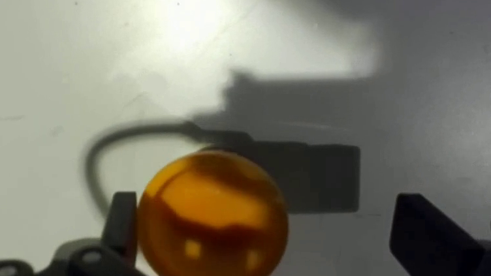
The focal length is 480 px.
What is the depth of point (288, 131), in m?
0.204
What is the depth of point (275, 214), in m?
0.167
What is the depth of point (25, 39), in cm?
21.4
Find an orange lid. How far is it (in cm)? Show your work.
Pixel: (210, 211)
Edge pixels: (146, 187), (280, 257)
Size in pixels = sqrt((280 - 146)^2 + (257 - 187)^2) = 151 px
Physical size ≈ 5.4 cm
Depth = focal length * physical size / size in pixels = 480 * 5.4 / 151 = 17.2 cm
